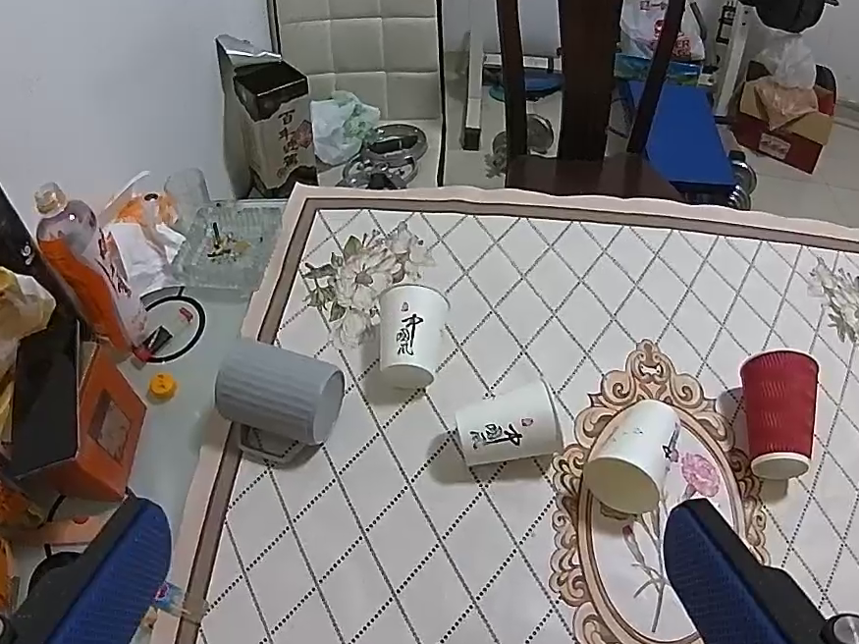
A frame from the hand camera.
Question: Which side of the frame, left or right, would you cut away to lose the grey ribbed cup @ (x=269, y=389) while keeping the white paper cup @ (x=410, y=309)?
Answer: Left.

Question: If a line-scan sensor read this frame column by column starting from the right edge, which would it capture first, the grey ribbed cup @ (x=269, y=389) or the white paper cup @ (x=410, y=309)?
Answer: The white paper cup.

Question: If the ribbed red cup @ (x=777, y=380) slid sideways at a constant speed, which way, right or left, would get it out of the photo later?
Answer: Left.

